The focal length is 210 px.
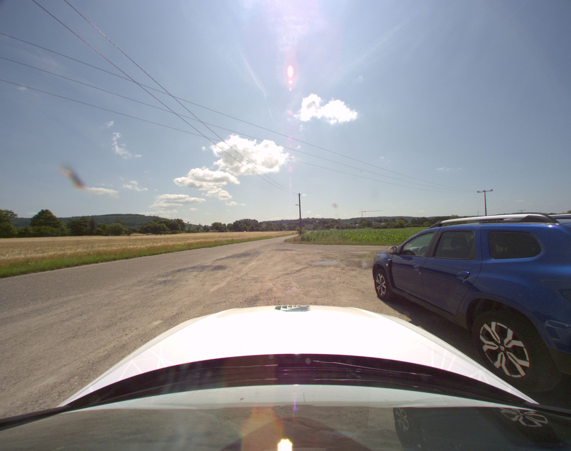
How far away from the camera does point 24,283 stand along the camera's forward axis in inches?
245

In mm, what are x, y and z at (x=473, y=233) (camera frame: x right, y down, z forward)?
(2298, 121, 2665)

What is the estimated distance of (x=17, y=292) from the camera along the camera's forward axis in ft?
17.7

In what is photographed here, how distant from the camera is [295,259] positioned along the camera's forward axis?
10.9m

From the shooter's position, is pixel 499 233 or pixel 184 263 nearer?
pixel 499 233

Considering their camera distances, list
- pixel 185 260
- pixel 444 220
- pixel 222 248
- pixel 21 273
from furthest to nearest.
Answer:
pixel 222 248, pixel 185 260, pixel 21 273, pixel 444 220

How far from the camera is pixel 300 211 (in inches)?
1619

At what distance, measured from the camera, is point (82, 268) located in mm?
8844

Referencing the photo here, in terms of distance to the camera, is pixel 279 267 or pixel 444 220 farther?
pixel 279 267

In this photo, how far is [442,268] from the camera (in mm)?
2921

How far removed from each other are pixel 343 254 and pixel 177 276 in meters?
8.58

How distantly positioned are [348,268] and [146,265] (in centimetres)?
870

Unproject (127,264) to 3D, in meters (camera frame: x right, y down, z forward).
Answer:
(-7.37, 1.81, 9.74)

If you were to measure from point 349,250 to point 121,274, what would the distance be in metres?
12.5

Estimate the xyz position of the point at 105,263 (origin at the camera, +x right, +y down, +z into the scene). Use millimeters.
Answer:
(-8860, 1847, 10283)

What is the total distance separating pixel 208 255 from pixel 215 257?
88cm

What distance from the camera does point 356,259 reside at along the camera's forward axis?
10.5 metres

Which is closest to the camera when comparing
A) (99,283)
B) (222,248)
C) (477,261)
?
(477,261)

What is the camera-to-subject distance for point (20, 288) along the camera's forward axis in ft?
18.7

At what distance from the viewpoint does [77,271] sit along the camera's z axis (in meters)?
8.11

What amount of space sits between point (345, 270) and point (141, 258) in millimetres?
10931

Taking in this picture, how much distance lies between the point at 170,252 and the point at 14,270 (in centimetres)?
738

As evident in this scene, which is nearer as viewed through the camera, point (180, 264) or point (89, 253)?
point (180, 264)
